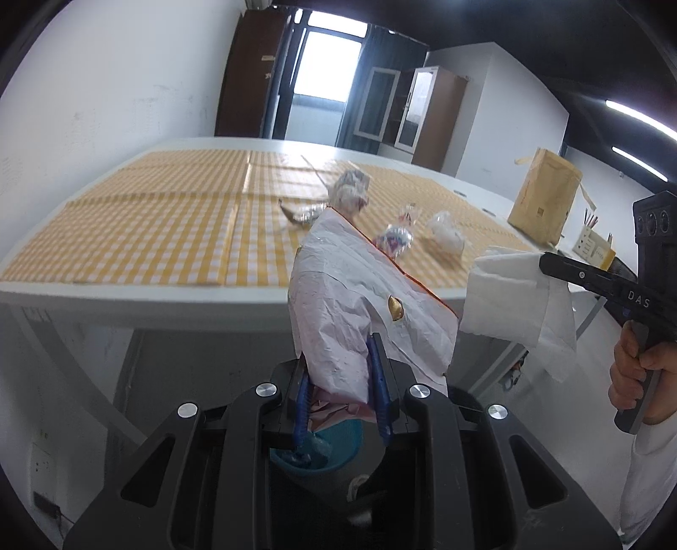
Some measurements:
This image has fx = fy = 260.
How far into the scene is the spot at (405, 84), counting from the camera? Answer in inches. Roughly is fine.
95 in
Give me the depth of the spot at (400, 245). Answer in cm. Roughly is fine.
35 cm
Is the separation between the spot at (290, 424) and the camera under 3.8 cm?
no
